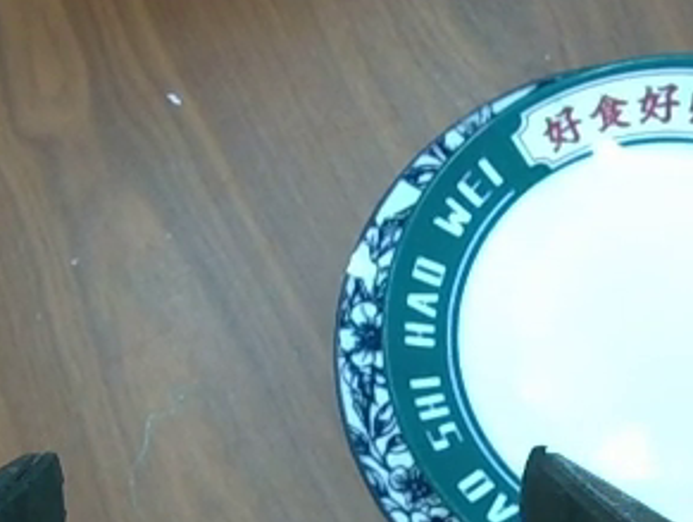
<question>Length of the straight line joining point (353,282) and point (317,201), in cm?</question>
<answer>5.6 cm</answer>
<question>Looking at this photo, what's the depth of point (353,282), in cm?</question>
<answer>36.5 cm</answer>
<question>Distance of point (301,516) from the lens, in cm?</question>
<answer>36.5 cm</answer>
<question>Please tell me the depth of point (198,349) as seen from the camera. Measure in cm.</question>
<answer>39.8 cm</answer>
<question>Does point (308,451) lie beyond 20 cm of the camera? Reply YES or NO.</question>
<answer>YES</answer>
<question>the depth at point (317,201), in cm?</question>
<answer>40.7 cm</answer>
